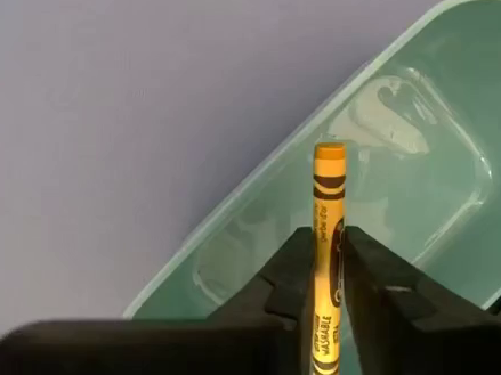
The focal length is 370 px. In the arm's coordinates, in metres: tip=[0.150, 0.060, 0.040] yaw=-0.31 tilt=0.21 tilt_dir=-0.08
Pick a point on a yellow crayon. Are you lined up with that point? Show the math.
Yellow crayon: at (326, 252)
Spot straight below the gripper: (299, 191)
Offset right in the image ≈ -0.005 m, after correcting for the viewing angle (in raw pixels, the point is right of the landing spot)
Offset up in the image ≈ 0.003 m
Image right, in the arm's axes = (cos(yaw), sin(yaw)) = (cos(-0.31), sin(-0.31)) = (0.952, -0.305)
Image up, in the arm's axes = (-sin(yaw), cos(yaw)) = (0.305, 0.952)
Move = offset right * image right + offset up * image up = -0.005 * (0.952, -0.305) + 0.003 * (0.305, 0.952) = (-0.004, 0.004) m
Target = tip + move = (0.150, 0.060) + (-0.004, 0.004) = (0.146, 0.064) m
Distance to move = sqrt((-0.004)^2 + 0.004^2) = 0.006 m
Lined up (within 0.02 m)? 0.006 < 0.02, so yes
